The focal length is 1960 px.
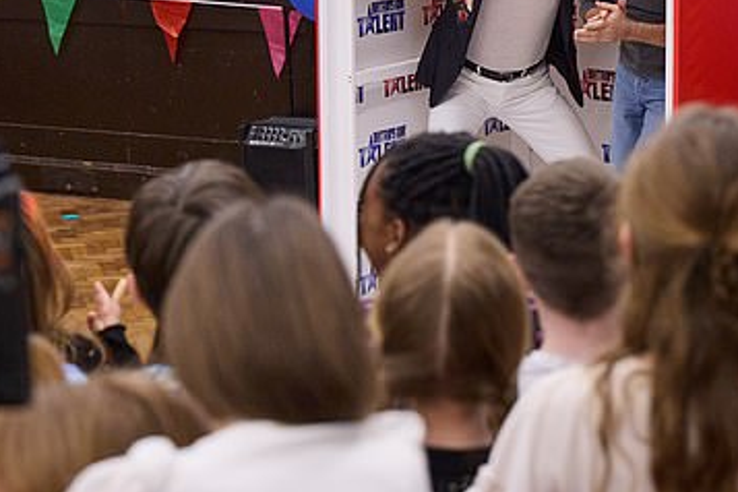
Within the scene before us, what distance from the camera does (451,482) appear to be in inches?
88.8

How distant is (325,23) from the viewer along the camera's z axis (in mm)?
5411

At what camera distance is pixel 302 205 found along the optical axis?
186 cm

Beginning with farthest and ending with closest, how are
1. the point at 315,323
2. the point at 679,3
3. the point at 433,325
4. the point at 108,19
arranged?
1. the point at 108,19
2. the point at 679,3
3. the point at 433,325
4. the point at 315,323

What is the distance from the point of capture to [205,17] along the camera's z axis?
24.1ft

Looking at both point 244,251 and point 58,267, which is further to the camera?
point 58,267

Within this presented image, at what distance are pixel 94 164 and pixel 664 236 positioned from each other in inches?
238

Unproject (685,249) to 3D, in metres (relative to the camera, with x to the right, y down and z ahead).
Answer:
(0.31, 0.00, 1.93)

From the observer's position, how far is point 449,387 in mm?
2281

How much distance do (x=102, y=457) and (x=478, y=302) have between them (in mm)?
500

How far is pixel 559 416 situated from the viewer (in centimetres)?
196

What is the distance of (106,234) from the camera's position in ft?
23.2

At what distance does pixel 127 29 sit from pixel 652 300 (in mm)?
5839

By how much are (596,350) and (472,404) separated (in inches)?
8.7

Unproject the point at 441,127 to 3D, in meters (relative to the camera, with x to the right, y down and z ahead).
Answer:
(0.21, -0.34, 5.65)

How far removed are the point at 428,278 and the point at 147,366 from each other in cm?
58

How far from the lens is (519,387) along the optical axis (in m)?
2.40

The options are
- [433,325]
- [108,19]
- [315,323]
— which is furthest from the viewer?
[108,19]

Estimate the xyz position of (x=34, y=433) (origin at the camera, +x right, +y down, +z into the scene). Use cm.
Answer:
(-34, 19, 198)

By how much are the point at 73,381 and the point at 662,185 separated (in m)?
0.75

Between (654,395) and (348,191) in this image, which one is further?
(348,191)

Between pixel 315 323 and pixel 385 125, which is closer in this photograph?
pixel 315 323

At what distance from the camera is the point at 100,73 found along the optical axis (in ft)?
25.4
